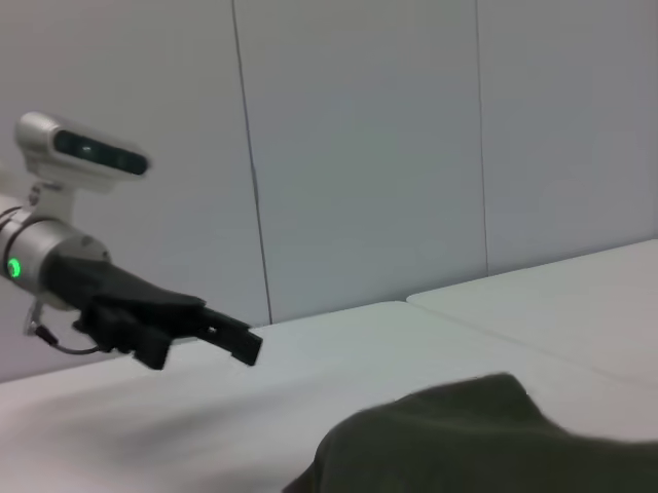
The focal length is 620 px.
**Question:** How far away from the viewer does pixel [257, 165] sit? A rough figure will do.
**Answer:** 85 cm.

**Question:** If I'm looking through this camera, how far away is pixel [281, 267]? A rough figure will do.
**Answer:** 88 cm.

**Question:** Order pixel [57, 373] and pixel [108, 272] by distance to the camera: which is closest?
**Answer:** Pixel [108, 272].

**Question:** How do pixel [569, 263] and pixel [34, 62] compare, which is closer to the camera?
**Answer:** Pixel [34, 62].

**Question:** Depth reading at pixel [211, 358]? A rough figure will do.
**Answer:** 76 cm.

